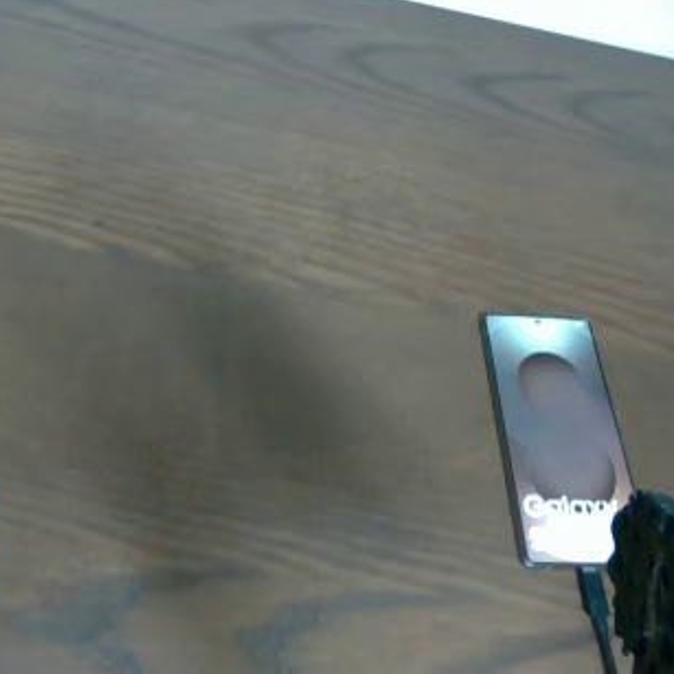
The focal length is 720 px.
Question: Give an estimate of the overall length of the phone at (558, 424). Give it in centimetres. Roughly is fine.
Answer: Around 16 cm long.

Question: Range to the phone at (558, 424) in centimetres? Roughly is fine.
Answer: That's 45 cm.

